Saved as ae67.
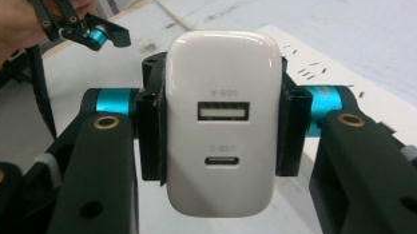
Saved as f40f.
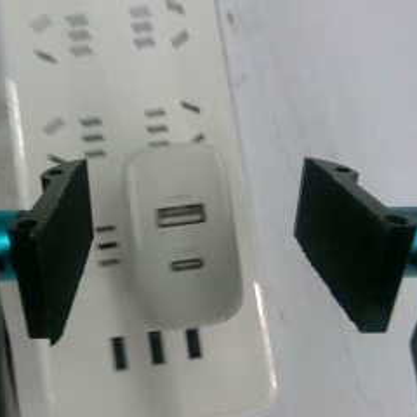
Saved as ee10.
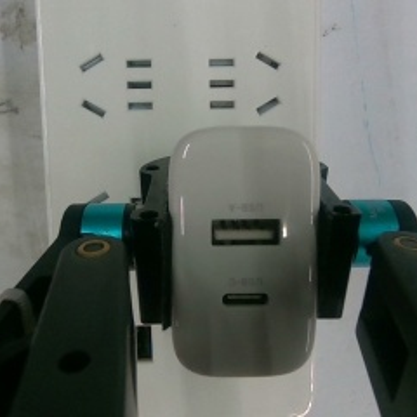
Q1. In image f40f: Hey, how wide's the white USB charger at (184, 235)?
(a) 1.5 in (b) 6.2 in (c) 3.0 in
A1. (a) 1.5 in

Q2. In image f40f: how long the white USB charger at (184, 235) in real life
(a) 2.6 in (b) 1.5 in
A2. (a) 2.6 in

